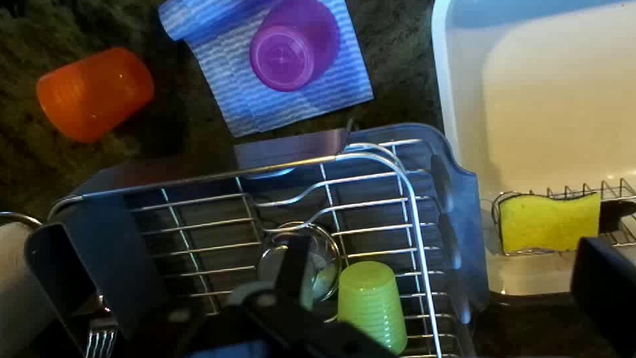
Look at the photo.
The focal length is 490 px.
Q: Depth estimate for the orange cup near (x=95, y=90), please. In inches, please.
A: I'd estimate 18.0 inches.
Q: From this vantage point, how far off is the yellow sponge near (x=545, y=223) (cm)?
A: 59.0 centimetres from the camera.
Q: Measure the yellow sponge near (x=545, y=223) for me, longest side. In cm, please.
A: Probably 11.4 centimetres.
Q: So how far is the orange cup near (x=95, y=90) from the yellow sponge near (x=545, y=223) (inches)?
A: roughly 20.2 inches
